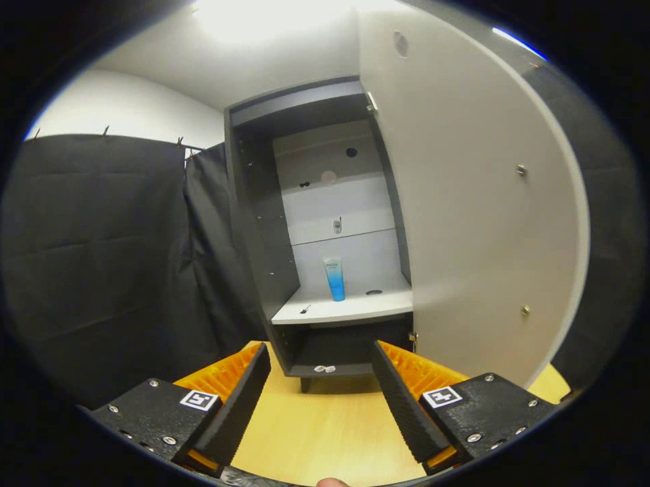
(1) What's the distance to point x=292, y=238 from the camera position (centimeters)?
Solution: 71.7
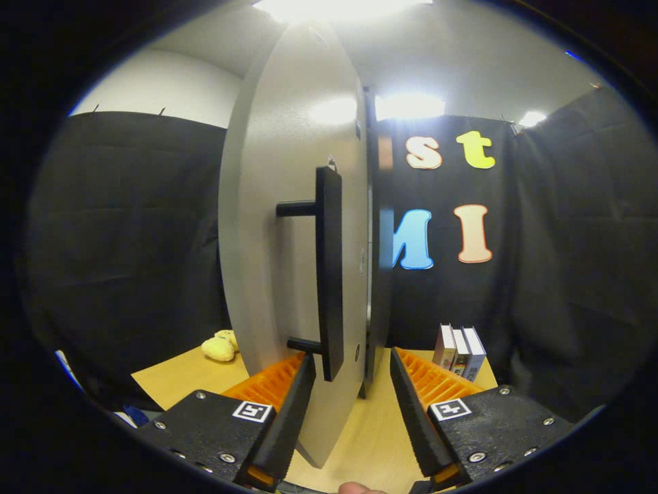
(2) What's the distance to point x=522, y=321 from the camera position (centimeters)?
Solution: 64.9
